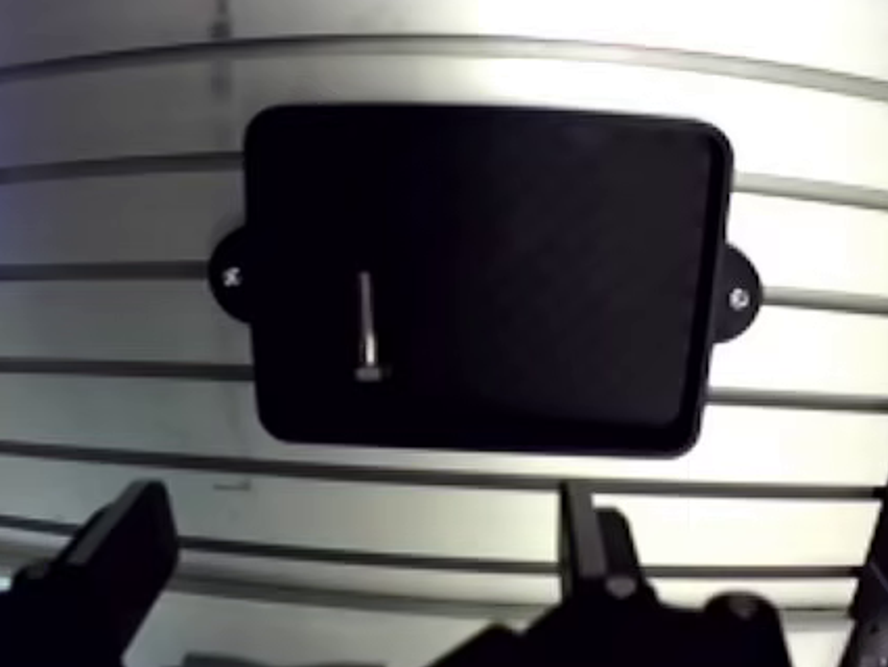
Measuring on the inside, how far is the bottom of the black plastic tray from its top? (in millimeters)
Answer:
About 10 mm.
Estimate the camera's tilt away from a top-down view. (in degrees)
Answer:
About 19°.
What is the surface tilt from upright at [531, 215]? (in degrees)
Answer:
About 89°.
